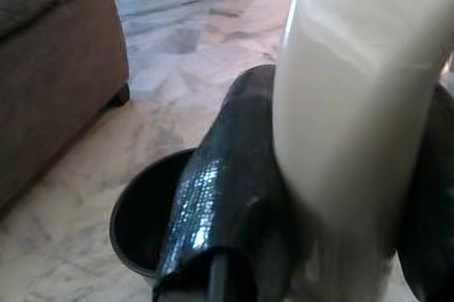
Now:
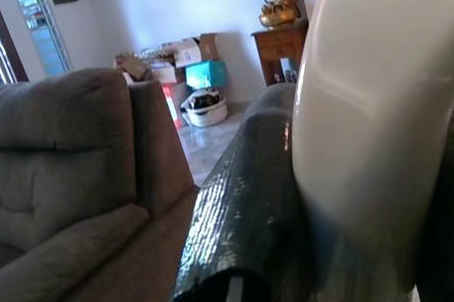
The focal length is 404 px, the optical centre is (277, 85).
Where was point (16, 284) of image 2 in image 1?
out of view
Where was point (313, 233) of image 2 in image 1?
on the gripper
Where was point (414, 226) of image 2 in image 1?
on the gripper
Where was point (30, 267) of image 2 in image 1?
out of view
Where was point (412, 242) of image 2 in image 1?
on the gripper
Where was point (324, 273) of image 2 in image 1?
on the gripper
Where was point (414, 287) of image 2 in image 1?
on the gripper
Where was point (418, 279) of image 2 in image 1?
on the gripper
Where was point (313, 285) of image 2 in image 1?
on the gripper
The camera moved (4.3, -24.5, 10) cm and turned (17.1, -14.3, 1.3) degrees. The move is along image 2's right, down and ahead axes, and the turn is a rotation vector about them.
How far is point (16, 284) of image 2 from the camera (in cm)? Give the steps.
In image 1: out of view, so can't triangulate
Depth ≈ 91.4 cm
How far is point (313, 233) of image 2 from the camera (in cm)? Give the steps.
In image 1: it moves with the camera, so can't triangulate
Depth ≈ 6.2 cm
